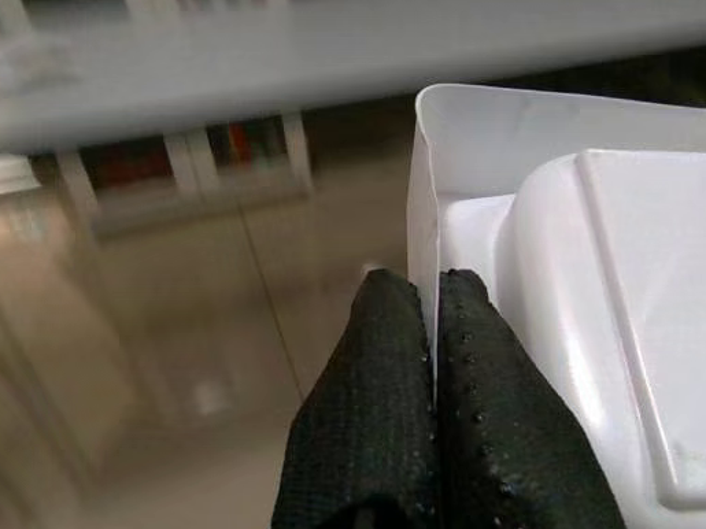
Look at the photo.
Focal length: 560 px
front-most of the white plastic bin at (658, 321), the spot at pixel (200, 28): the white plastic bin at (658, 321)
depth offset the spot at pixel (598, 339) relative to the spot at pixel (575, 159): -0.024m
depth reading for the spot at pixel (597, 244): 0.100m
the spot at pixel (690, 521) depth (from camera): 0.076m
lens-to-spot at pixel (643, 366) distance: 0.085m
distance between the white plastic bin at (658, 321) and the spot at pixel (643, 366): 0.009m
